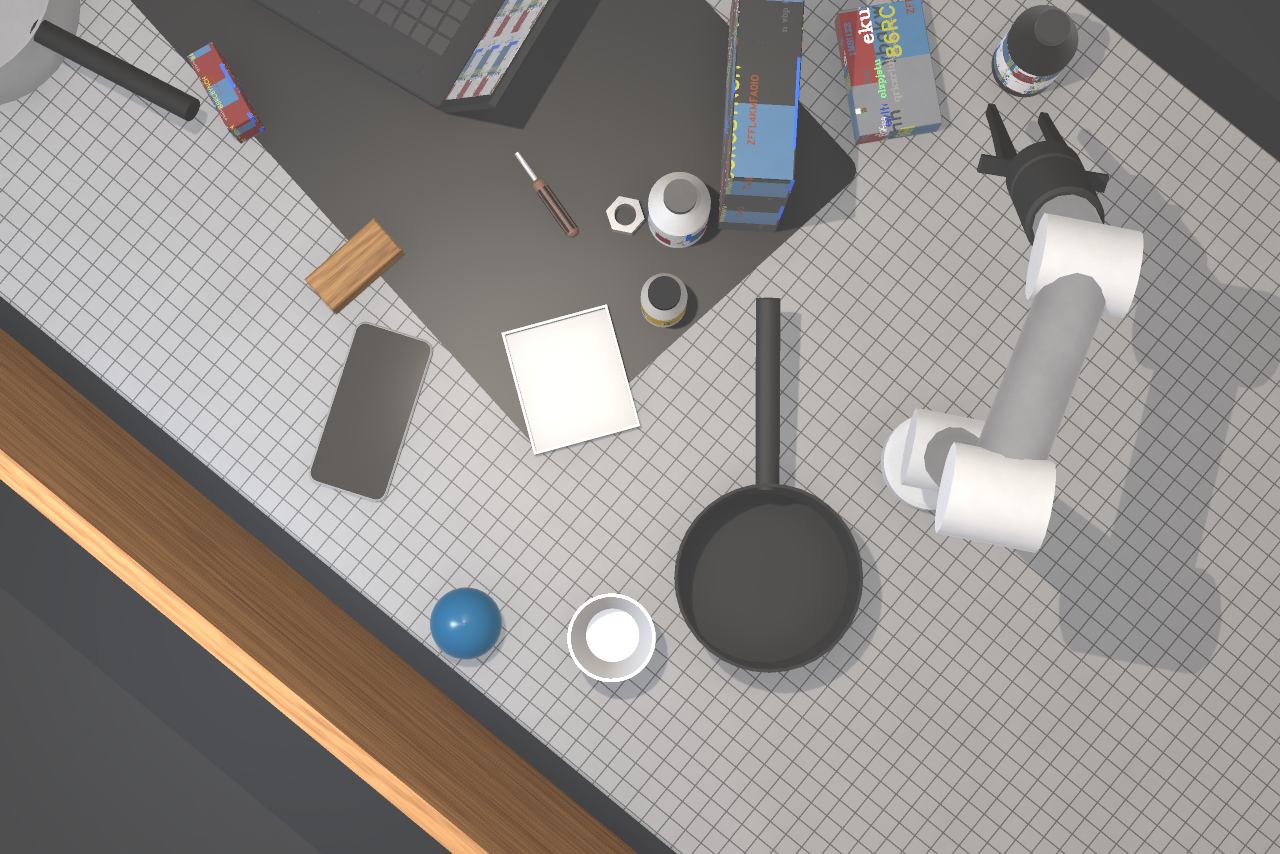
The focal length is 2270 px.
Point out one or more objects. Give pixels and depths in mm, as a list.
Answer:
- screwdriver (550, 201): 2144 mm
- ball (466, 623): 2067 mm

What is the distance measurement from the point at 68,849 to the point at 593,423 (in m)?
1.078

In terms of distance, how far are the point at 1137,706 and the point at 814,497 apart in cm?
37.6

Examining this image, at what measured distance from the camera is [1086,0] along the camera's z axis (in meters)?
2.872

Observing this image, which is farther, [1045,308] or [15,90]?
[15,90]

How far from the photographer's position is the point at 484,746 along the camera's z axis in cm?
264.0

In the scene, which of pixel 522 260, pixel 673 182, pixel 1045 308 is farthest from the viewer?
pixel 522 260

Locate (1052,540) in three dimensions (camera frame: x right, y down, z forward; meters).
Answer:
(0.388, 0.107, 2.137)

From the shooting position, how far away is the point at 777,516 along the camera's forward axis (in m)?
2.135

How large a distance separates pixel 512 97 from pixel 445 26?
0.301ft

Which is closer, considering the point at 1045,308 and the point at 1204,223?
the point at 1045,308

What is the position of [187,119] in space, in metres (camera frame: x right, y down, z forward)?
(-0.404, -0.274, 2.026)

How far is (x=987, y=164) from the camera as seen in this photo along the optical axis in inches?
74.08

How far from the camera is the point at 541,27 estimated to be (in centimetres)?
195.1

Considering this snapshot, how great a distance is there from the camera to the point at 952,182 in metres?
2.158

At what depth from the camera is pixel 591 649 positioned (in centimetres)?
212.7

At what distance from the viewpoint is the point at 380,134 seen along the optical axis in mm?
2161

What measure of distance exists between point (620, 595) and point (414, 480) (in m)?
0.237
